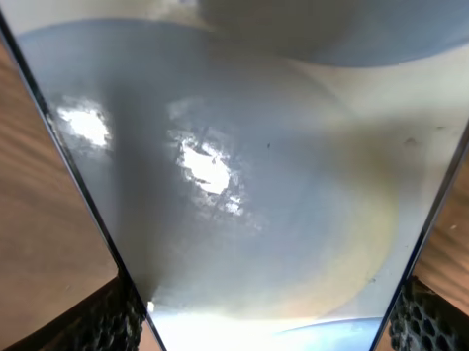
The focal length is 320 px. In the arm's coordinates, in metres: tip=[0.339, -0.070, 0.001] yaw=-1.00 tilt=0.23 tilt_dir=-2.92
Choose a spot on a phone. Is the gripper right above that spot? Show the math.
Phone: at (262, 122)
Going straight down, the gripper lands at: (271, 277)
Offset right in the image: about -0.002 m
Offset up in the image: about 0.050 m
Image right, in the arm's axes = (cos(yaw), sin(yaw)) = (cos(-1.00), sin(-1.00)) = (0.540, -0.841)
Image up, in the arm's axes = (-sin(yaw), cos(yaw)) = (0.841, 0.540)
Move = offset right * image right + offset up * image up = -0.002 * (0.540, -0.841) + 0.050 * (0.841, 0.540) = (0.041, 0.029) m
Target = tip + move = (0.339, -0.070) + (0.041, 0.029) = (0.380, -0.041) m
Length of the move = sqrt(0.041^2 + 0.029^2) = 0.050 m
Lined up (within 0.02 m)? 0.050 >= 0.02, so no
